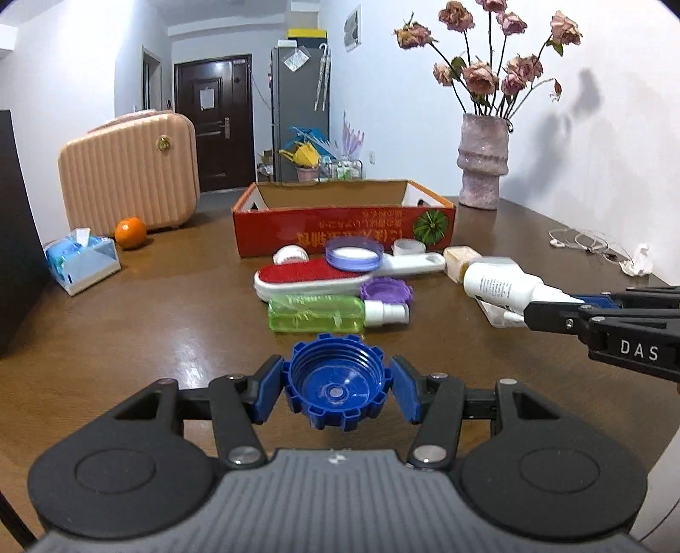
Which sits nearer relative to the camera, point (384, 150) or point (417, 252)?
point (417, 252)

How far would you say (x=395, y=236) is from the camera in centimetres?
45.7

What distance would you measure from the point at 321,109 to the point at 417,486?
130.86 inches

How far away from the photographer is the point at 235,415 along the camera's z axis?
75 millimetres

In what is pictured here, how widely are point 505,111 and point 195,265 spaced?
759 millimetres

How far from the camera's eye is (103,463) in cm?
4.3

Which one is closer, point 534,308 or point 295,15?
point 534,308

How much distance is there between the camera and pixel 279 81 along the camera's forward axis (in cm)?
261.7

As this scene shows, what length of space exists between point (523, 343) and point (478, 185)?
559mm

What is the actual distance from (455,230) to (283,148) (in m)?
2.748

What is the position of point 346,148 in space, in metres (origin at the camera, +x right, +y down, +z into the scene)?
(0.068, -1.126, 2.489)

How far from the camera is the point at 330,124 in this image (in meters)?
2.898

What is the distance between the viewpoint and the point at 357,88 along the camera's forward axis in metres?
2.063

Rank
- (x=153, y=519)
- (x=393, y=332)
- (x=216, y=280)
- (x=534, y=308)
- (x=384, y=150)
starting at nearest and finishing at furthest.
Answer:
1. (x=153, y=519)
2. (x=534, y=308)
3. (x=393, y=332)
4. (x=216, y=280)
5. (x=384, y=150)

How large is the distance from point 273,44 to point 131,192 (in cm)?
464.0

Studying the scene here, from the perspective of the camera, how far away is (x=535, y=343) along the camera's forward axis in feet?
0.900

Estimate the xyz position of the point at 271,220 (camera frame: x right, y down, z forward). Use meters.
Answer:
(-0.090, -0.086, 0.422)

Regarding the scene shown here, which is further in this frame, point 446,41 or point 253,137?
point 253,137

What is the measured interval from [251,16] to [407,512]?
16.695ft

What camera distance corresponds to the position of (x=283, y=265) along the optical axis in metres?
0.357

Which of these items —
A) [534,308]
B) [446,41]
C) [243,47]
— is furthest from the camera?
[243,47]

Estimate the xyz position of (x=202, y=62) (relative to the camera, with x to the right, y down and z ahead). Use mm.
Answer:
(-2003, -3259, 3548)

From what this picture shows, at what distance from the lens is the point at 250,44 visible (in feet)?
11.781
